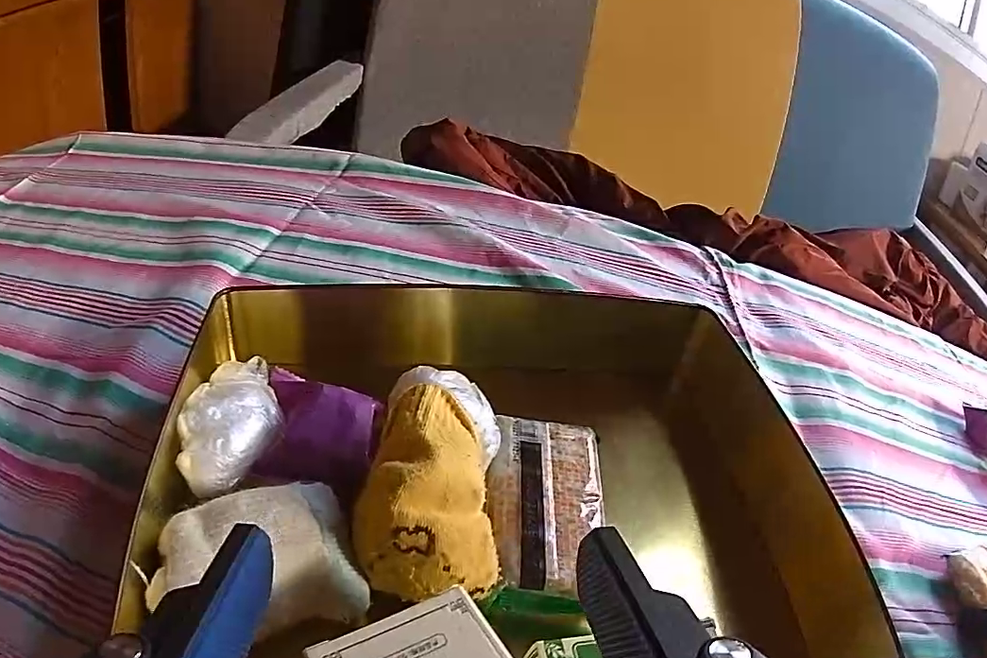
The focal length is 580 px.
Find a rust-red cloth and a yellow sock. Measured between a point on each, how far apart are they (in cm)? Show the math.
Rust-red cloth: at (875, 268), depth ≈ 57.0 cm
Yellow sock: at (423, 536), depth ≈ 18.4 cm
Offset across the image ≈ 61.4 cm
Depth offset = 57.0 − 18.4 = 38.6 cm
Straight-line distance = √(offset across the image² + depth offset²) = √(61.4² + 38.6²) = 72.5 cm
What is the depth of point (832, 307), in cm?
44.9
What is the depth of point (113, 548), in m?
0.218
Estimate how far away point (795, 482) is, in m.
0.230
